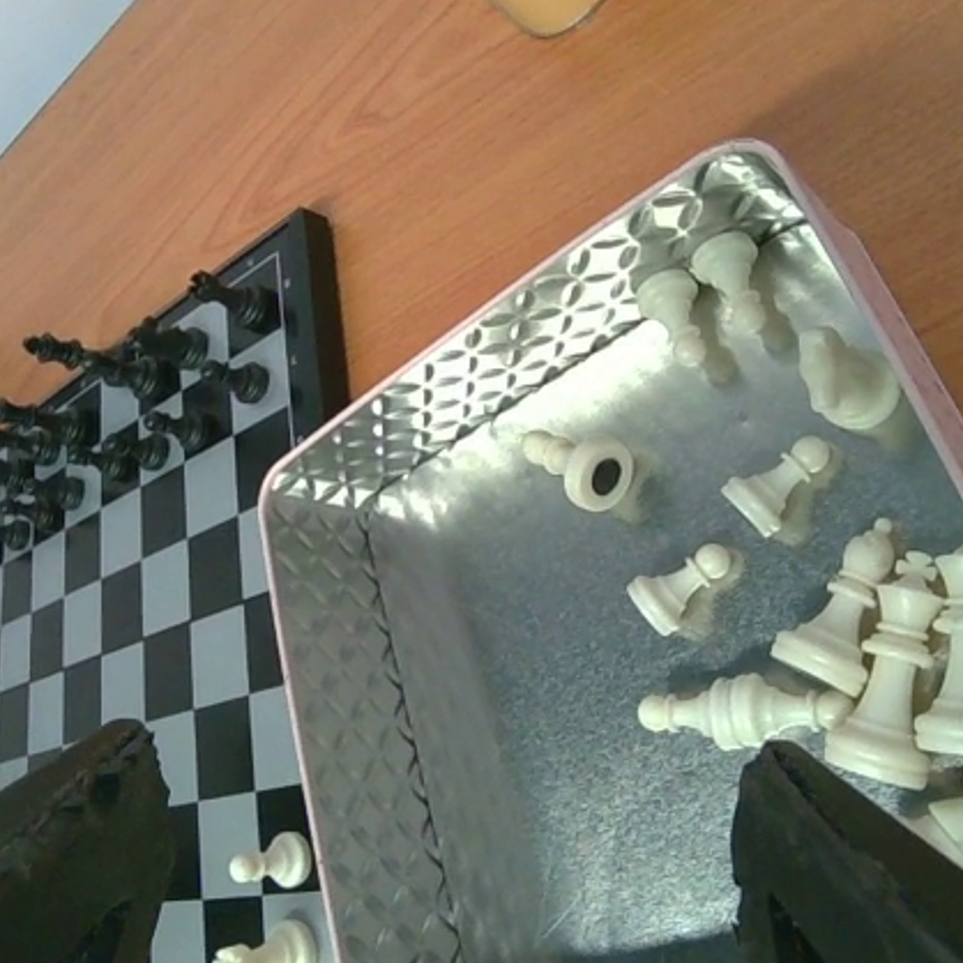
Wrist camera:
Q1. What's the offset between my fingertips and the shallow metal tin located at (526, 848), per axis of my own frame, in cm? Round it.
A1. right 2, then down 13, then forward 10

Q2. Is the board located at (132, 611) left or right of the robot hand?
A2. left

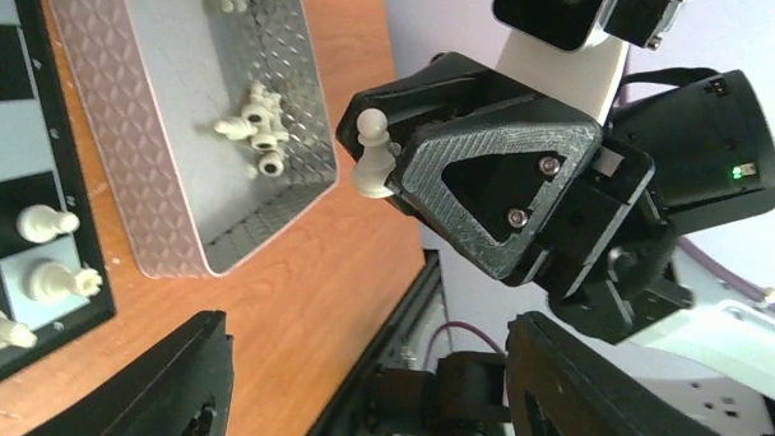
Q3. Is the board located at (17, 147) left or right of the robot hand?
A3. left

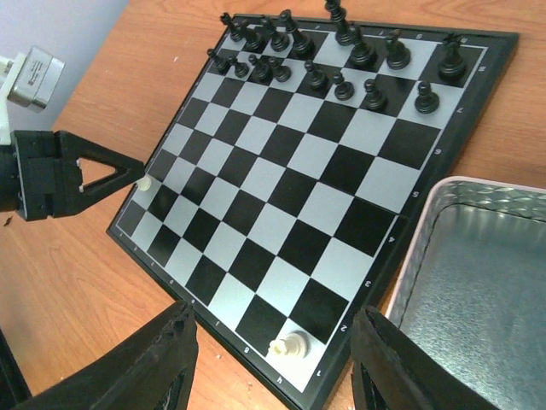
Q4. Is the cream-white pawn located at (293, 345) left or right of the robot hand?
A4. right

